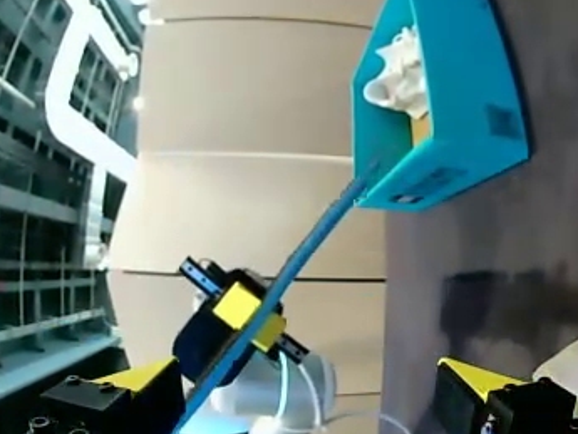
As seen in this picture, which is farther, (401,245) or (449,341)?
(401,245)

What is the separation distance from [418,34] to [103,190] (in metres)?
6.251

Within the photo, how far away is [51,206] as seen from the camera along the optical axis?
4.862m

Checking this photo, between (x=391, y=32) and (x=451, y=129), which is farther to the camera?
(x=391, y=32)

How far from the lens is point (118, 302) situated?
1.619 meters

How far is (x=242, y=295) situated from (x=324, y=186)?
1.657 meters

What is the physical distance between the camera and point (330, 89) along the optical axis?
1.883 m

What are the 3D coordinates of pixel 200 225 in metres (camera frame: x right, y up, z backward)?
(-0.439, -0.039, -1.707)

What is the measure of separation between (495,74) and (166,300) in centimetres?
162.4

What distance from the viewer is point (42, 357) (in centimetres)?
428.5

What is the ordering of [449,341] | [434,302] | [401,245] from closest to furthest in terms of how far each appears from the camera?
[449,341]
[434,302]
[401,245]

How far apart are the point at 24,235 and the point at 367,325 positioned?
17.361ft

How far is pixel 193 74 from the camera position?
6.021ft

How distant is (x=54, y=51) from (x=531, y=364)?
241.86 inches

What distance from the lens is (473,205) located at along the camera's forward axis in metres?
0.492

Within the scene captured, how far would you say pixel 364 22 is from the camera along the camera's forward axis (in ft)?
5.826

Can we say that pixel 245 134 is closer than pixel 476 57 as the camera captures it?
No

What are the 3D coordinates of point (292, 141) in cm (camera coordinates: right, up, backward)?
(1.7, 42.4, -195.3)

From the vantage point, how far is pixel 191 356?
0.969 feet

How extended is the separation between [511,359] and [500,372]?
0.033 meters

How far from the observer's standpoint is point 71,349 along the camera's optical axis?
4.835 metres

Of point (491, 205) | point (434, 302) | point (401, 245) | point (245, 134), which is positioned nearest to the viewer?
point (491, 205)

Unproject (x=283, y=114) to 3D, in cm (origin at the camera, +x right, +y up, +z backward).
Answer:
(-3.2, 57.1, -191.5)
